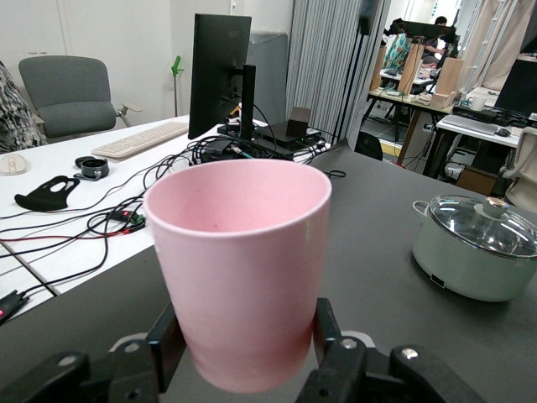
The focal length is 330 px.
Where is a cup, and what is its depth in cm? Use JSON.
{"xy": [232, 276], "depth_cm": 9.6}
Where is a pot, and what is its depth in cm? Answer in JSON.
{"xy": [474, 247], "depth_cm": 62.1}
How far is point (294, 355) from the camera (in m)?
0.13
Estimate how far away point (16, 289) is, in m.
0.58
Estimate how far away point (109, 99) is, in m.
1.99
